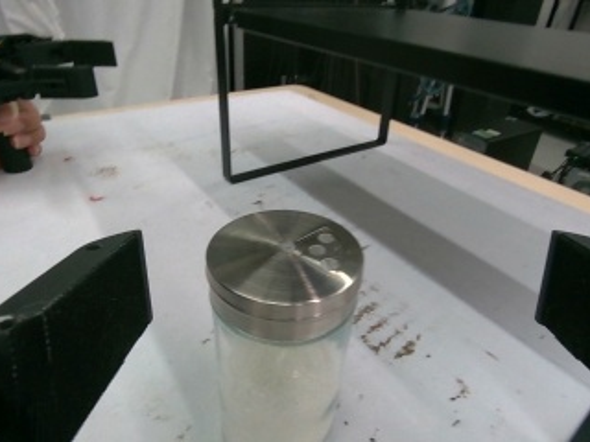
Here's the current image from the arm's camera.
width of the brushed steel lid at (283, 255) (mm)? Tell me briefly.

In reality, the brushed steel lid at (283, 255) is 44 mm wide.

Depth of the brushed steel lid at (283, 255) from the viewer (mm)? Tell me briefly.

The brushed steel lid at (283, 255) appears at a camera distance of 122 mm.

